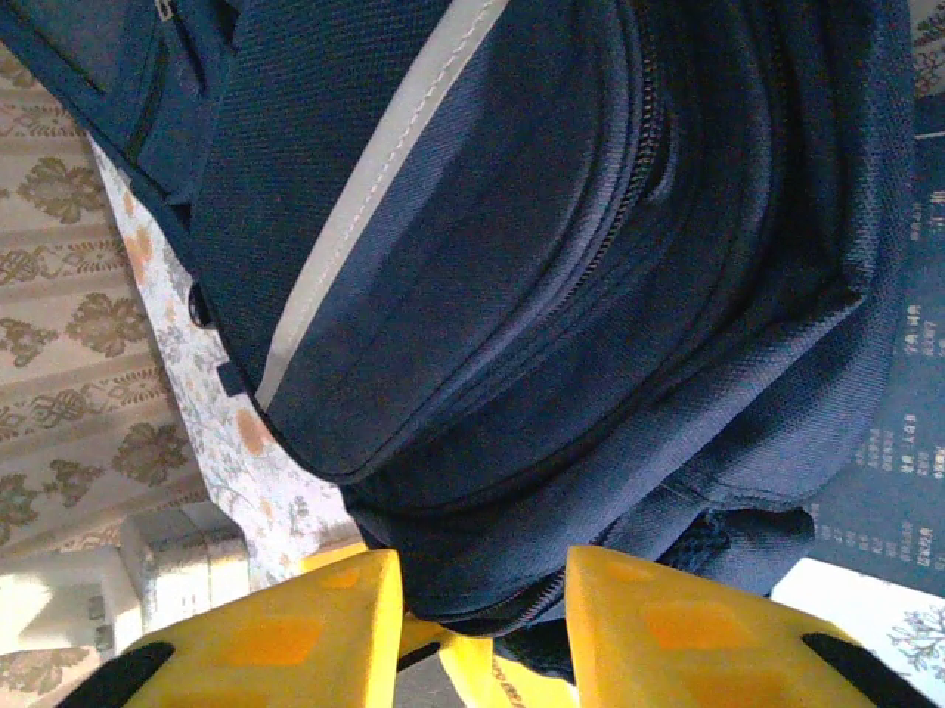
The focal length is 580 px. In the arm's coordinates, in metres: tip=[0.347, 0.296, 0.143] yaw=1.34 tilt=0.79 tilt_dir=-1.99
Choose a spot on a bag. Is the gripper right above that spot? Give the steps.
Bag: pixel (474, 168)
Spot straight below the gripper: (642, 461)
Offset right in the image ≈ -0.043 m
Offset up in the image ≈ 0.063 m
Image right, in the arm's axes = (cos(yaw), sin(yaw)) = (cos(1.34), sin(1.34)) = (0.229, 0.973)
Image up, in the arm's axes = (-sin(yaw), cos(yaw)) = (-0.973, 0.229)
Move = offset right × image right + offset up × image up = -0.043 × (0.229, 0.973) + 0.063 × (-0.973, 0.229) = (-0.071, -0.027) m
Goal = tip + move = (0.347, 0.296) + (-0.071, -0.027) = (0.276, 0.269) m
Distance to move = √((-0.071)² + (-0.027)²) = 0.076 m
Lined up (within 0.02 m)? 0.076 ≥ 0.02, so no
